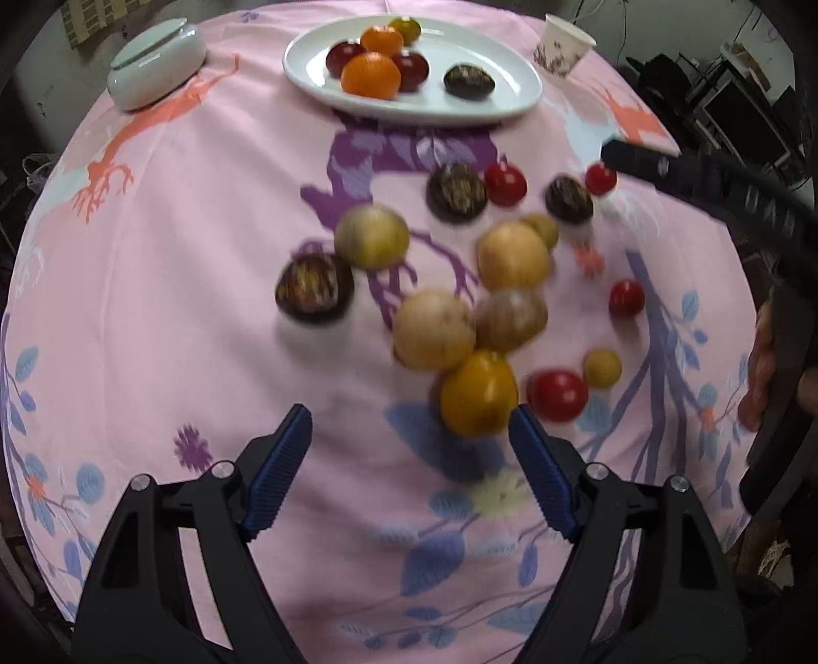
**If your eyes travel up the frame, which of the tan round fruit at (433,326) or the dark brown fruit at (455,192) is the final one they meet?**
the dark brown fruit

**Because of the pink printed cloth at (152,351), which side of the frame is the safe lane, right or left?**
right

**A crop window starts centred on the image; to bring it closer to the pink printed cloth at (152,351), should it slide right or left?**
left

